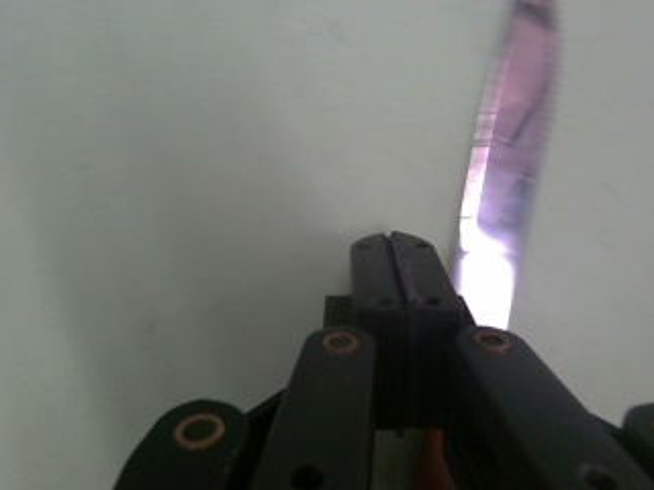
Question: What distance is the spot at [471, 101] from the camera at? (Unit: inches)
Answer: 5 in or so.

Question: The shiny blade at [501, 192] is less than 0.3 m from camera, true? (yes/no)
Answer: Yes.

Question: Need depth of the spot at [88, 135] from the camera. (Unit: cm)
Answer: It's 12 cm away.

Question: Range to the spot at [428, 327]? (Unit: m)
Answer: Roughly 0.07 m.

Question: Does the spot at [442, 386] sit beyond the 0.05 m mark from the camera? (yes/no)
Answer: Yes.

